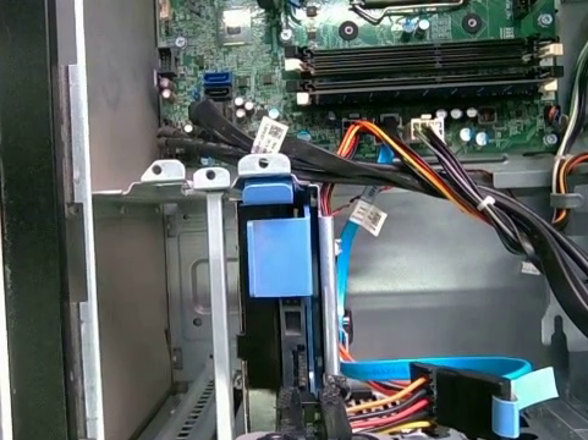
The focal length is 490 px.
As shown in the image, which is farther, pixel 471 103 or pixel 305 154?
pixel 471 103

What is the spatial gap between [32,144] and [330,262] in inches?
4.11

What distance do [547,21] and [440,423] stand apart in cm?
24.7

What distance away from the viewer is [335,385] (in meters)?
0.165

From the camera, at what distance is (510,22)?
0.294m

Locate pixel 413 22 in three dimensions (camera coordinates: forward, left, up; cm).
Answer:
(29.6, -7.3, 12.1)

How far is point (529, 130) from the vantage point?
296 millimetres

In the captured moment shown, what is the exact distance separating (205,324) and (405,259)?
0.450 ft

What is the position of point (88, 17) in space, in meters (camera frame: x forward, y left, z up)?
(0.209, 0.091, 0.089)

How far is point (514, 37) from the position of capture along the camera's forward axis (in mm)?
294

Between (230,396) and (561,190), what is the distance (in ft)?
0.710

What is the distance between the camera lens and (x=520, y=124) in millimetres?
296

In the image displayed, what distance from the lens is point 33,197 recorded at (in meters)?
0.146

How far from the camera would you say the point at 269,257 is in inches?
6.34

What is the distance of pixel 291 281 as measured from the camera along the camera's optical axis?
16.2cm

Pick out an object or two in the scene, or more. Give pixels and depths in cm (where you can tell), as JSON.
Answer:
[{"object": "metal drive cage", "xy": [179, 287], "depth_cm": 31.7}, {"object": "blue data cable", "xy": [428, 364]}, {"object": "disk", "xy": [278, 254], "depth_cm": 16.1}]

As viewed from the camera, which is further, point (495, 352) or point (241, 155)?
point (495, 352)

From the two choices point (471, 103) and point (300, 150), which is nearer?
point (300, 150)
